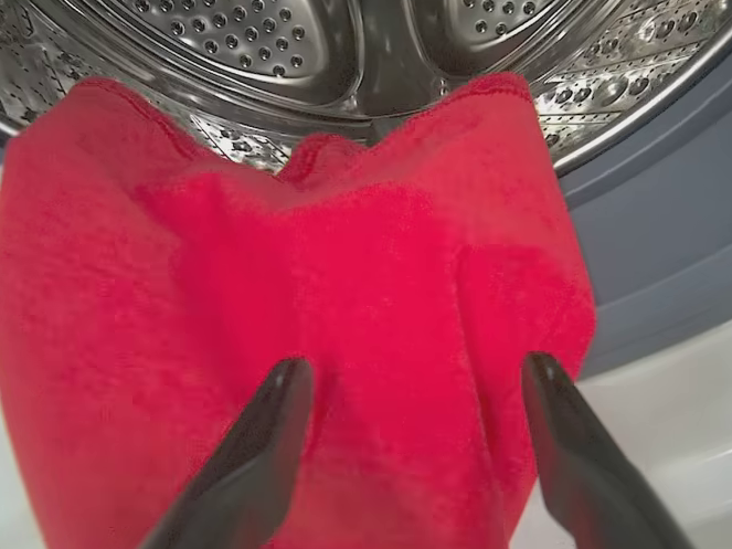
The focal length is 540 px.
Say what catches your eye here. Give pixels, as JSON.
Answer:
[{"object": "red fabric", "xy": [300, 266]}]

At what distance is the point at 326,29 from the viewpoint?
0.452 metres

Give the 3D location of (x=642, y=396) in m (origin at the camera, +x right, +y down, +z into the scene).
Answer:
(0.086, 0.038, 0.154)

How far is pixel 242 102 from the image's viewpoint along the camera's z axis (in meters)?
0.485

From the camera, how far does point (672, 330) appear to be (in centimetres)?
13.9

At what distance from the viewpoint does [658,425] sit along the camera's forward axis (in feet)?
0.519

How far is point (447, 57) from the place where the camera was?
459 millimetres

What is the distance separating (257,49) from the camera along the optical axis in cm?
46.4

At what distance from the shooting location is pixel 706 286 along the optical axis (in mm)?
132

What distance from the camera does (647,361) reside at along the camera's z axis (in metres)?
0.148
